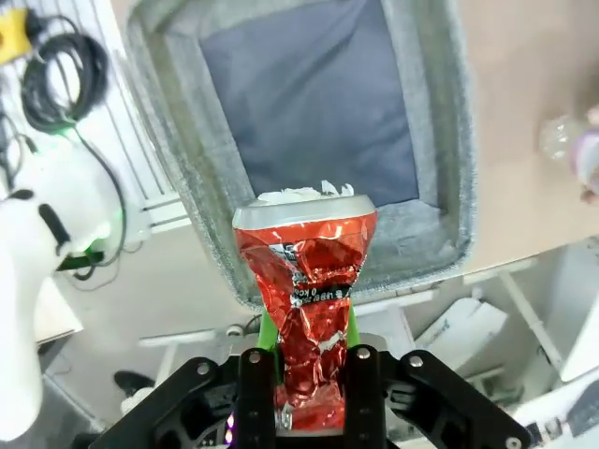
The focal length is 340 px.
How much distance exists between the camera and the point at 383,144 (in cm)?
30.7

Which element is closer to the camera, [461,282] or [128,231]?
[128,231]

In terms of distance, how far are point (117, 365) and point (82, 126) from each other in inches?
77.47

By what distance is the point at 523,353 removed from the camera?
1724 mm

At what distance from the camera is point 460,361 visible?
1733 millimetres

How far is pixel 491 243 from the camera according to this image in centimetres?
37.8

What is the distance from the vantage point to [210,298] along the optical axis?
1.572 meters

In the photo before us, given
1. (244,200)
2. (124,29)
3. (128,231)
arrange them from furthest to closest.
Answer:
(128,231) → (244,200) → (124,29)

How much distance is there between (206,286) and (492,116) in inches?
56.70

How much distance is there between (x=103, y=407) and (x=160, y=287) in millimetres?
1546

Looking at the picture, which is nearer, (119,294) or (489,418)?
(489,418)

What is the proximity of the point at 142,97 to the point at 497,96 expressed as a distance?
0.324m

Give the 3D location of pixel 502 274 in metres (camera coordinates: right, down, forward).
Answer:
(0.927, 0.199, 1.359)

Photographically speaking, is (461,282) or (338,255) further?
(461,282)

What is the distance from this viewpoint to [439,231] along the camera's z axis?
322 mm

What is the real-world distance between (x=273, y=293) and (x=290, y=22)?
9.68 inches

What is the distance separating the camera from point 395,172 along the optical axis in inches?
12.59

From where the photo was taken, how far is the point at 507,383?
179.4 cm

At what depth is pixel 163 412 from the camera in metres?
0.078

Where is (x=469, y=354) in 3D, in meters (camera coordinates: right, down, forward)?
(0.974, 0.706, 1.697)

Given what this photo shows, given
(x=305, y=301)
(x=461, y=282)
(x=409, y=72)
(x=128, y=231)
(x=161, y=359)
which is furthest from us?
(x=161, y=359)

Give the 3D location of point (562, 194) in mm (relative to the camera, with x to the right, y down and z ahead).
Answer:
(337, -48, 341)

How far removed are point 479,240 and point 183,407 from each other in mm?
388
